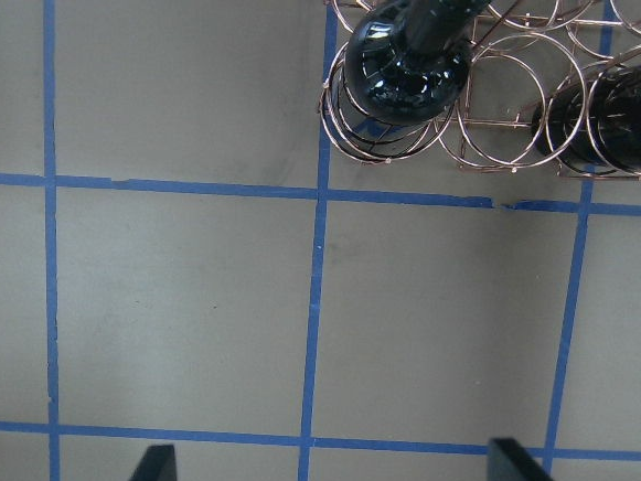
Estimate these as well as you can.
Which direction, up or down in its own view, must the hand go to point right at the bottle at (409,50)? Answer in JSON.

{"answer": "up"}

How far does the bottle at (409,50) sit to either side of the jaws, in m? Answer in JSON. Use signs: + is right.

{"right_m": 0.046}

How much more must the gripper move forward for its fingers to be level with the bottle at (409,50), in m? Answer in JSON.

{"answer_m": 0.105}

